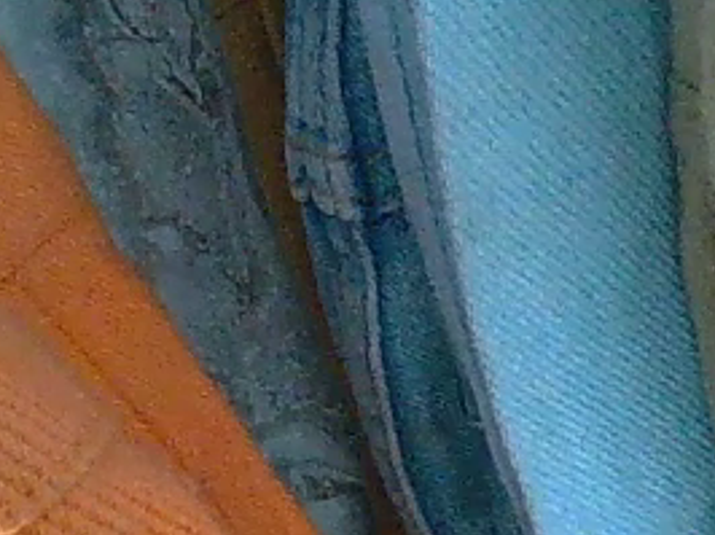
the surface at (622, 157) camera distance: 12.7 centimeters
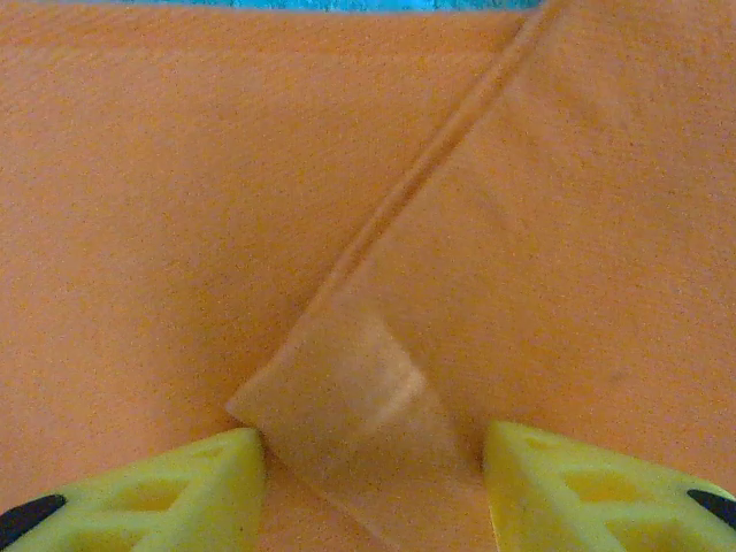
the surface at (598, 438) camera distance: 9.9 centimeters
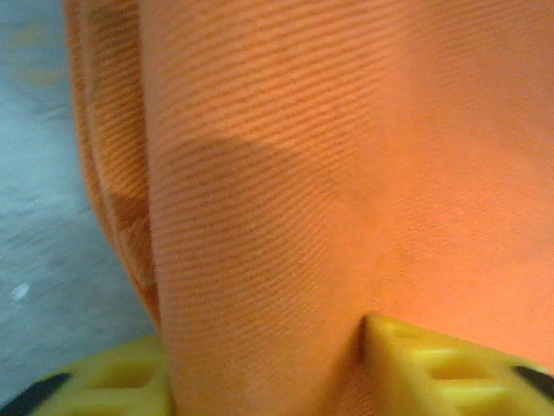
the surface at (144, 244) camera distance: 7.6 centimeters
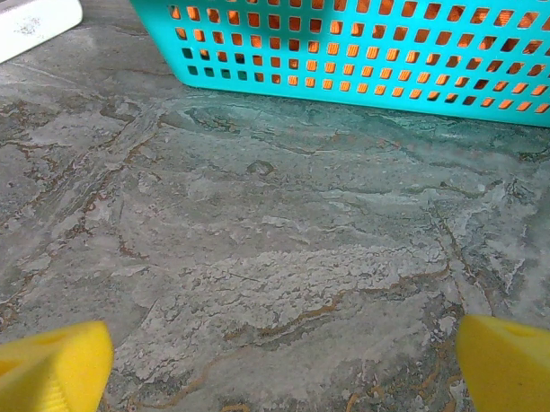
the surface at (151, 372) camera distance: 13.7 centimeters
